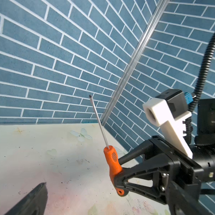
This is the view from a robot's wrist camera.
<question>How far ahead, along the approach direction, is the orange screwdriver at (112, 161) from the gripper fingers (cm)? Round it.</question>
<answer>6 cm more.</answer>
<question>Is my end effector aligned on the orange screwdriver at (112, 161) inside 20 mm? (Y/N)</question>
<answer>N</answer>
